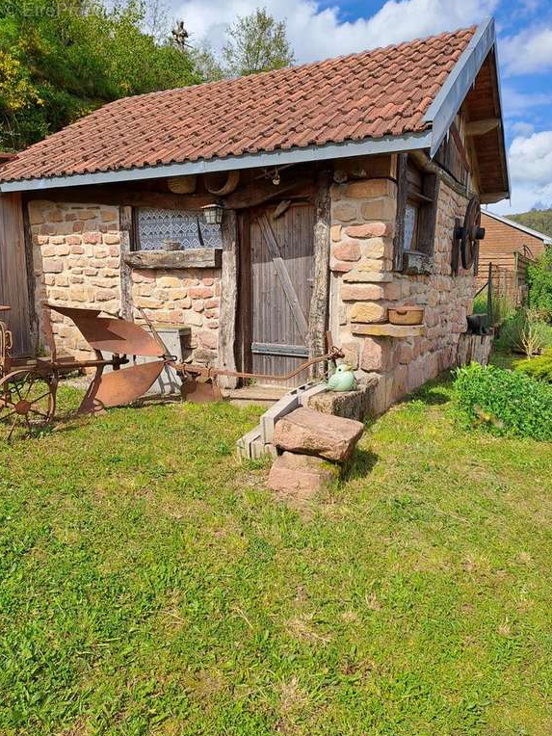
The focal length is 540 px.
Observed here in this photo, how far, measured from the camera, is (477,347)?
29.3 ft

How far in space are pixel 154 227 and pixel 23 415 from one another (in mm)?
3040

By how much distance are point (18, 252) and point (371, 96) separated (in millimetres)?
5149

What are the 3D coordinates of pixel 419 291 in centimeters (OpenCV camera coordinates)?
(178, -95, 674)

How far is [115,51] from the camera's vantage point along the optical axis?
14.2m

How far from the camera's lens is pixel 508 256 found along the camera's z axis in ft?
75.6

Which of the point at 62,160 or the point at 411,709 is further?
the point at 62,160

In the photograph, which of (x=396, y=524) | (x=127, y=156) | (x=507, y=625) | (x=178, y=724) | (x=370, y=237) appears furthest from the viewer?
(x=127, y=156)

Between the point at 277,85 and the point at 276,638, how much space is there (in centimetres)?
721

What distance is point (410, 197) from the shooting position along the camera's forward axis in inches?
256

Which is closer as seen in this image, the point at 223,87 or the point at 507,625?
the point at 507,625

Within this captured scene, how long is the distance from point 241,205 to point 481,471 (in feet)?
12.3

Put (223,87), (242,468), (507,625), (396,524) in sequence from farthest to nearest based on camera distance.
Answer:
(223,87), (242,468), (396,524), (507,625)

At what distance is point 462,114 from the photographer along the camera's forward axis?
8.28m

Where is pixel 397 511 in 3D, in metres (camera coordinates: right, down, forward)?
(0.80, 0.94, 3.60)

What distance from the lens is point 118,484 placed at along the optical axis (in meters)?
3.88

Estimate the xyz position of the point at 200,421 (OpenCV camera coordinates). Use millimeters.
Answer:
(-737, 524, 5346)

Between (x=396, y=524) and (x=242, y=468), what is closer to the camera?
(x=396, y=524)

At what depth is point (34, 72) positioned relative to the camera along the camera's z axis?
11617 millimetres

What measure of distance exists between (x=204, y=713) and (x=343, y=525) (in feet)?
4.93

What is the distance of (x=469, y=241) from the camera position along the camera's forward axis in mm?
8983

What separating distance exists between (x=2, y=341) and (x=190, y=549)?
2943mm

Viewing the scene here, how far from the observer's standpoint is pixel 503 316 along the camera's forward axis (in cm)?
1411
